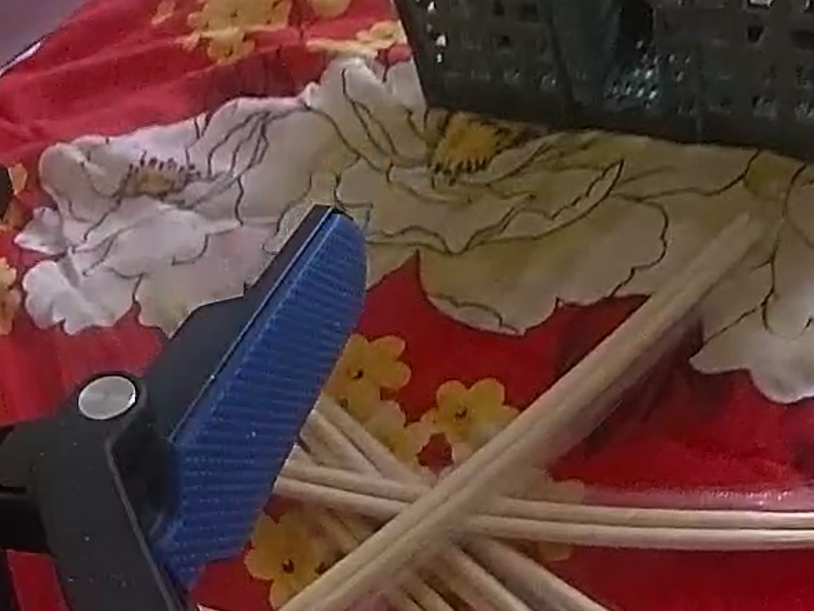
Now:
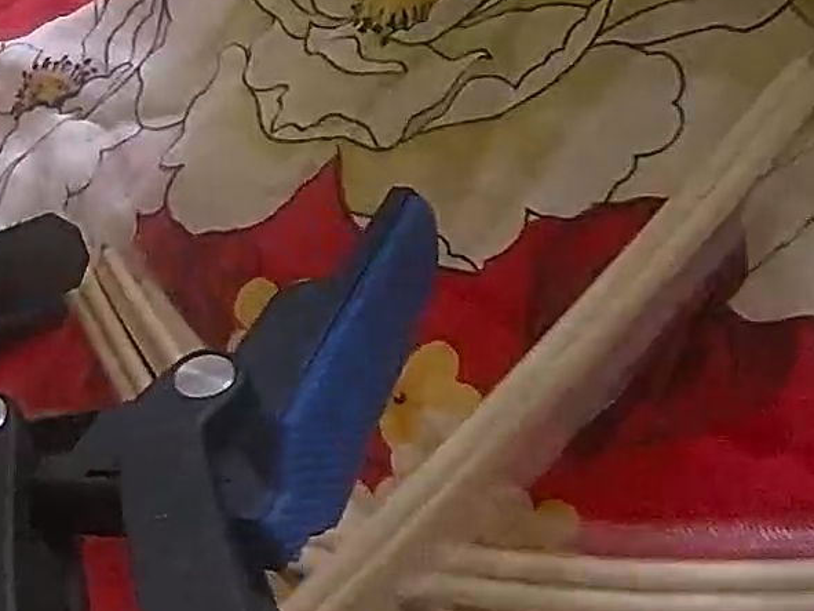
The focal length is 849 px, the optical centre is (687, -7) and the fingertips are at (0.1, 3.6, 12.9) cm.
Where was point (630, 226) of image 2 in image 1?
[625, 312]
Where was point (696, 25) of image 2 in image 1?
[677, 187]
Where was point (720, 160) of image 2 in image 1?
[688, 273]
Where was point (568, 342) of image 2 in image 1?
[580, 380]
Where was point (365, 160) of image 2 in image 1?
[439, 260]
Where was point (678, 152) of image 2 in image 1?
[661, 267]
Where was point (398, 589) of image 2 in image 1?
[455, 528]
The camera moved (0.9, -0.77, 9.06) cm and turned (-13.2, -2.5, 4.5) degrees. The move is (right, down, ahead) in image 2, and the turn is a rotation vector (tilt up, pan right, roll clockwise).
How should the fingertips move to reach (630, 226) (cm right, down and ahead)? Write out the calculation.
Same point in image 1: (625, 312)
Lens distortion: too large to triangulate
Depth: about 15.8 cm
Right of the camera: about -1.1 cm
Down from the camera: about 4.5 cm
From the fingertips = (right, down, depth) - fingertips = (-1.1, 4.5, 15.8) - (0.1, 3.6, 12.9) = (-1.2, 0.9, 2.9) cm
Between the fingers? no
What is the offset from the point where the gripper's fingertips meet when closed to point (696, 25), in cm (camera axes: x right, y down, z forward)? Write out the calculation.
Same point in image 1: (677, 187)
Lens distortion: too large to triangulate
Depth: about 18.0 cm
Right of the camera = (x - centre x) * depth / focal length = (696 - 687) * 18.0 / 849 = 0.2 cm
Down from the camera = (y - centre y) * depth / focal length = (25 - (-7)) * 18.0 / 849 = 0.7 cm
From the fingertips = (right, down, depth) - fingertips = (0.2, 0.7, 18.0) - (0.1, 3.6, 12.9) = (0.1, -2.9, 5.1) cm
Between the fingers? no
